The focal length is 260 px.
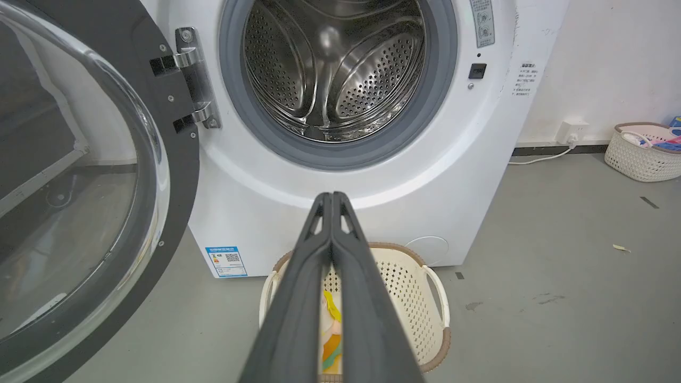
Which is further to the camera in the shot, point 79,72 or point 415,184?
point 415,184

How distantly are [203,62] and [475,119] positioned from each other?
42.3cm

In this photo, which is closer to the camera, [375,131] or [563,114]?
[375,131]

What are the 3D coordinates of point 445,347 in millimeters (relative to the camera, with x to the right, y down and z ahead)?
(158, 236, 370)

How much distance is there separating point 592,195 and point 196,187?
1.215 m

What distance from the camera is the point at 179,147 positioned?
342 mm

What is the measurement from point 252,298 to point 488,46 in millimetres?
669

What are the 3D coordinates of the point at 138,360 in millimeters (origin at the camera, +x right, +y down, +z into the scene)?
(-404, 355, 507)

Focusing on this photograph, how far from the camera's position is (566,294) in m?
0.592

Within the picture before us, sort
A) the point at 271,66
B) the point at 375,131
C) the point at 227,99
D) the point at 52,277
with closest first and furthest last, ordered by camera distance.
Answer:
the point at 52,277 → the point at 227,99 → the point at 375,131 → the point at 271,66

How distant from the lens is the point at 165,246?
0.355m

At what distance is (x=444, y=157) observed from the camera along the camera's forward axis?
0.459m

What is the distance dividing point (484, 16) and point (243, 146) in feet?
1.326

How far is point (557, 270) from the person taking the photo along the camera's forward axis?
0.644m

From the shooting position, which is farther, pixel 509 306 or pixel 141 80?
pixel 509 306

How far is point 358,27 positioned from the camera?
0.659m

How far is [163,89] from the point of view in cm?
30.4

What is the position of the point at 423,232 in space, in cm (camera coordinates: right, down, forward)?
(18.6, 9.9, 55.3)

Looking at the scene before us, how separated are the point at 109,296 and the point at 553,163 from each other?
4.529 ft

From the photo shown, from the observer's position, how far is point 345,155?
1.526ft

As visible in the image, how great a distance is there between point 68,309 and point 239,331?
1.171 ft

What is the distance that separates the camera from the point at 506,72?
0.367 metres

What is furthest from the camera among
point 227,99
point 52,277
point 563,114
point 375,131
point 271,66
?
point 563,114
